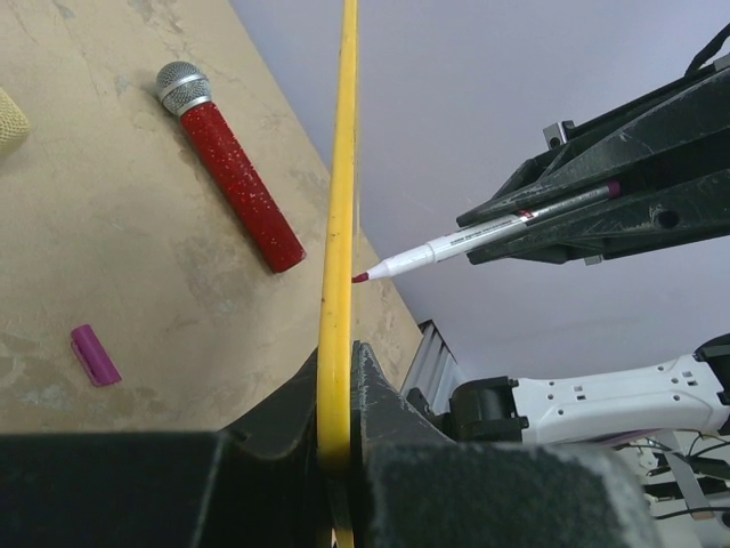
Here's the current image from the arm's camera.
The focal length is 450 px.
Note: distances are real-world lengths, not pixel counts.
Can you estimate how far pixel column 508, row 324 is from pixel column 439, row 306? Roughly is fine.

0.12 m.

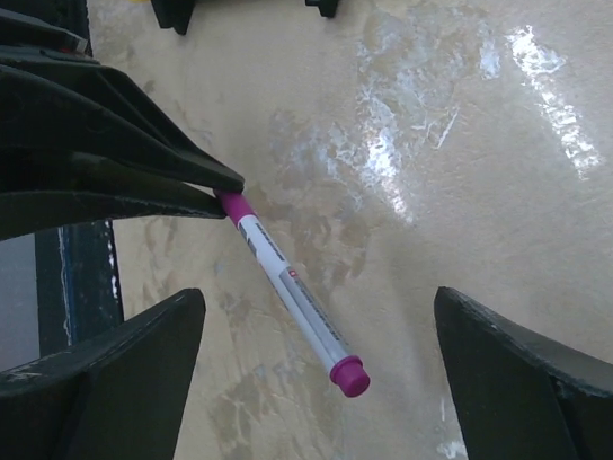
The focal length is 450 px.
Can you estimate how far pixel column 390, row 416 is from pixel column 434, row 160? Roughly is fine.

0.13 m.

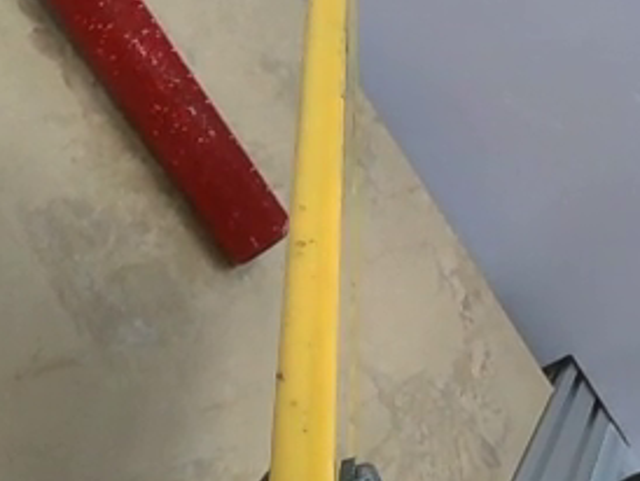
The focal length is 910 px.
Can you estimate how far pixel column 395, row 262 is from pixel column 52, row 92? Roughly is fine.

0.27 m.

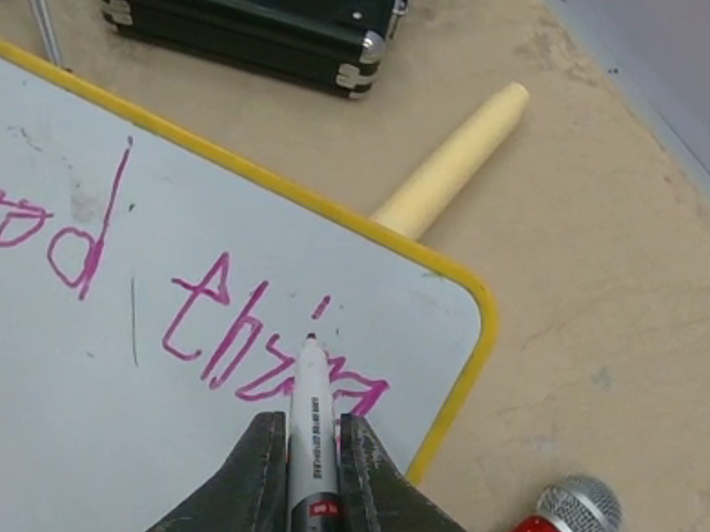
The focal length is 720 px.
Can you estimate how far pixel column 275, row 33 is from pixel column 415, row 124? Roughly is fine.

0.13 m.

